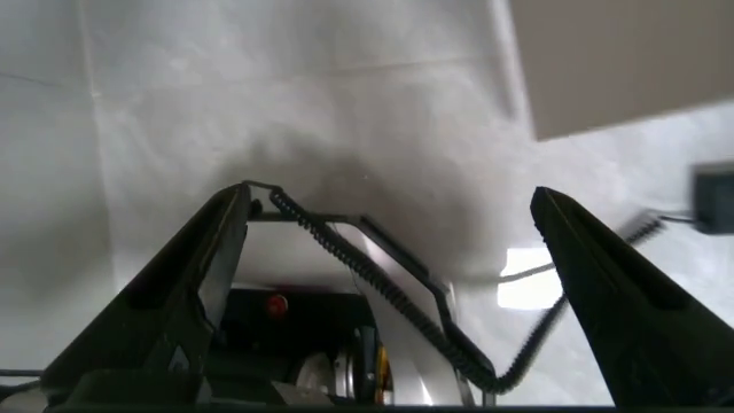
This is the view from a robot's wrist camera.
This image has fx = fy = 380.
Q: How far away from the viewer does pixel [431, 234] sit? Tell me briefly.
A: Pixel [431, 234] sits about 0.710 meters away.
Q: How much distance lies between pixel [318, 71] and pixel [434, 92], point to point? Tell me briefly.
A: It comes to 0.225 meters.
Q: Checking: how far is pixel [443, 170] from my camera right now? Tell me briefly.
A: Somewhere near 0.689 meters.
